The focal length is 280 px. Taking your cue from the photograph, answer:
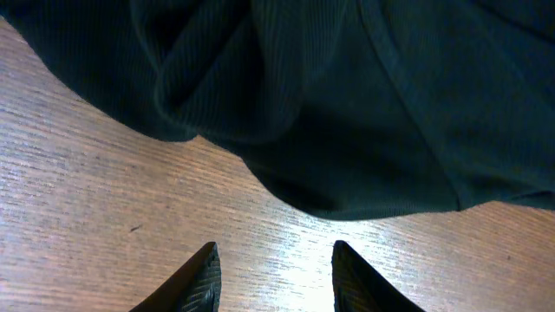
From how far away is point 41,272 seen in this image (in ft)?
0.371

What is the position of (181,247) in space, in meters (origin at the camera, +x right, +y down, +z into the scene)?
(-0.043, 0.040, 0.124)

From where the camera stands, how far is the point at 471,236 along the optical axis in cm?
16.7

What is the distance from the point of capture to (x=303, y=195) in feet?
0.415

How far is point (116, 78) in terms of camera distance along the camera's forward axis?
0.097 m

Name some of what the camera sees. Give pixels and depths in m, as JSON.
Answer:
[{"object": "bare wooden table", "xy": [104, 199], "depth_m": 0.111}]

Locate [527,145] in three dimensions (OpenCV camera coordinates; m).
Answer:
(0.127, -0.006, 0.142)

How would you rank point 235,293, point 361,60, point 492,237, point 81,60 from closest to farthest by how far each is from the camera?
point 81,60
point 361,60
point 235,293
point 492,237

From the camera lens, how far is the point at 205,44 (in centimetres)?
9.5

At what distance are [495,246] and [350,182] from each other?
0.399 ft

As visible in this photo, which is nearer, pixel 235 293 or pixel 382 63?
pixel 382 63

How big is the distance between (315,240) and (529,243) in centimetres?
15.2

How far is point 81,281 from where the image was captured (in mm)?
118

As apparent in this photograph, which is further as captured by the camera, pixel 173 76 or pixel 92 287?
pixel 92 287

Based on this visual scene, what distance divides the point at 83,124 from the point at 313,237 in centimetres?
10.9

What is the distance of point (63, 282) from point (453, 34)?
0.197 m

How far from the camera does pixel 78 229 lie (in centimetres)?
11.2

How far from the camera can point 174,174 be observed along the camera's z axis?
11.4 cm
